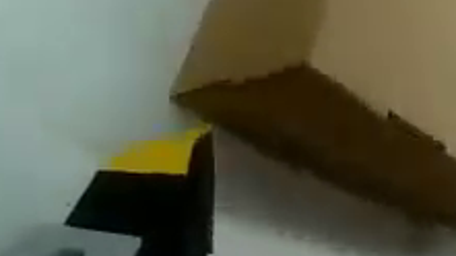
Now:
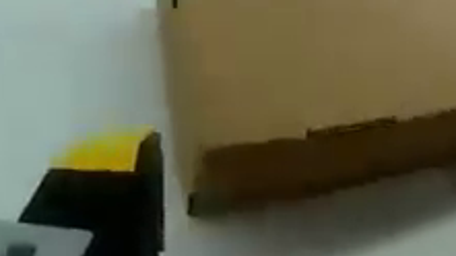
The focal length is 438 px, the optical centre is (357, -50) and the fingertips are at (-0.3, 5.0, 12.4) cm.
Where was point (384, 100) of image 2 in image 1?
[443, 124]
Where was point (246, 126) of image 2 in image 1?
[347, 71]
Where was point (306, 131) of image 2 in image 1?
[388, 110]
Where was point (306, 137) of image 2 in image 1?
[386, 117]
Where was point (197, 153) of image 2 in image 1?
[286, 63]
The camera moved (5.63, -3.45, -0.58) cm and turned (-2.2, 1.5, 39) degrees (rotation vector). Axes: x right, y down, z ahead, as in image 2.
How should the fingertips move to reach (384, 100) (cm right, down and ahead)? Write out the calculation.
Match in image 1: (443, 124)
Lens distortion: too large to triangulate
Depth ≈ 18.1 cm
Right of the camera ≈ 1.2 cm
Down from the camera ≈ 6.5 cm
Offset = (right, down, depth) - fingertips = (1.2, 6.5, 18.1) - (-0.3, 5.0, 12.4) = (1.5, 1.5, 5.7) cm
Between the fingers? no
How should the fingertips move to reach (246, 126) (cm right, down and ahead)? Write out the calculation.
Match in image 1: (347, 71)
Lens distortion: noticeable, but triangulation still works here
Without the rotation = (347, 71) rotated by (2.2, -1.5, -39) degrees = (409, 38)
Parallax in x = 409 - 246 = 163 px
Pixels from centre = 409 - 357 = 52 px
Depth = (focal length * move right - pixels from centre * move ahead) / parallax = (438 * 5.63 - 52 * (-0.58)) / 163 = (2465.94 - (-30.16)) / 163 = 2496.1 / 163 = 15.3 cm
Right of the camera ≈ -4.3 cm
Down from the camera ≈ 6.7 cm
Offset = (right, down, depth) - fingertips = (-4.3, 6.7, 15.3) - (-0.3, 5.0, 12.4) = (-4.0, 1.7, 2.9) cm
Between the fingers? no
